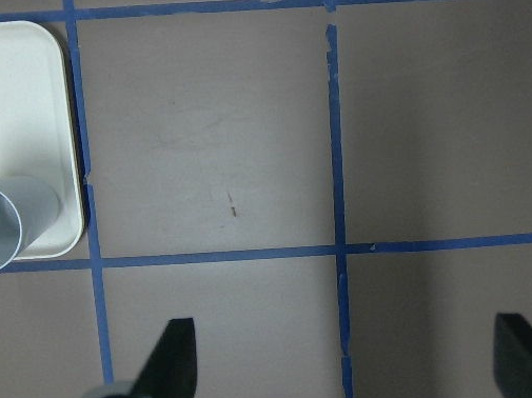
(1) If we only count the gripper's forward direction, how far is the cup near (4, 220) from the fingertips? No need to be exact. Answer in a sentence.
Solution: Moving straight along its axis, the tool tip reaches the level of the cup near (4, 220) after 29 cm.
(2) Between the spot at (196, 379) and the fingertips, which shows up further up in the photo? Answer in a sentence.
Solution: The fingertips are further up in the photo.
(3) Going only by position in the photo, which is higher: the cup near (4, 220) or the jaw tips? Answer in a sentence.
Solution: The cup near (4, 220) is higher in the photo.
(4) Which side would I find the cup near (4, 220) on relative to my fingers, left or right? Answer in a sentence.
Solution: Relative to my fingers, the cup near (4, 220) is on my left.
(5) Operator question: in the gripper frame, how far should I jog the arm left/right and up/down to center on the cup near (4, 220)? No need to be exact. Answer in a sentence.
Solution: To line the gripper up with the cup near (4, 220) in its own frame, it should move 30 cm to the left and 4 cm down.
